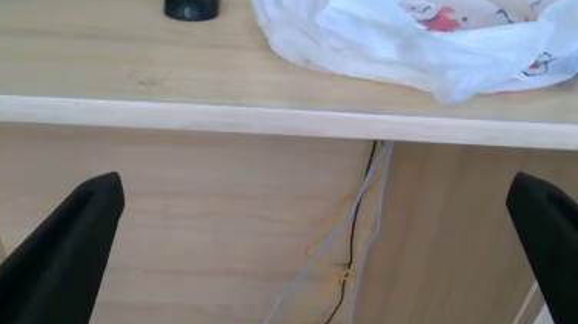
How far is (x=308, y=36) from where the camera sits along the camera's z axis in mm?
368

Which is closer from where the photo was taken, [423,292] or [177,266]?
[423,292]

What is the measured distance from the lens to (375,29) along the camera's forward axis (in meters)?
0.319

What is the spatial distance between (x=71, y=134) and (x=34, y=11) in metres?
0.410

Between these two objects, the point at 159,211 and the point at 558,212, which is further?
the point at 159,211

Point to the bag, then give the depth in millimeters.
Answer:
(437, 0), 457 millimeters

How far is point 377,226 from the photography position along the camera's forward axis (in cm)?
88.5

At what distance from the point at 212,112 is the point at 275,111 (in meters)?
0.041

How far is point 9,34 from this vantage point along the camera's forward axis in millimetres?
398

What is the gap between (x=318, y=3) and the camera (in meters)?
0.346

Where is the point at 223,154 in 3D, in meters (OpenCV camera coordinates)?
(-0.113, -0.011, 0.843)

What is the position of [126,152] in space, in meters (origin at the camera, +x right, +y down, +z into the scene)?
(-0.275, -0.014, 0.838)

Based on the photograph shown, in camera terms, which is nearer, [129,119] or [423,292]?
[129,119]

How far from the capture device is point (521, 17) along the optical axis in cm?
48.2

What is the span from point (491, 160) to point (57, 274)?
49.5 centimetres

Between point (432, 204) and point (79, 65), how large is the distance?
46.7 cm

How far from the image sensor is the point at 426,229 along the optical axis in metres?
0.673

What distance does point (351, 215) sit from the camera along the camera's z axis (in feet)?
2.972
